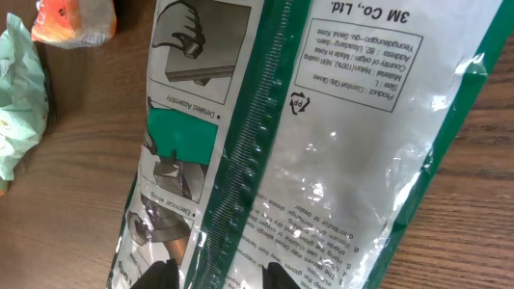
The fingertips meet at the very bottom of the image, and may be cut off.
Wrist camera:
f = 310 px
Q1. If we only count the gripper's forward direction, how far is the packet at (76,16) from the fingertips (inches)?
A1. approximately 4.0 inches

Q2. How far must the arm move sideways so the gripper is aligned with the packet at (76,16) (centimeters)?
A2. 6.9 centimeters to the left

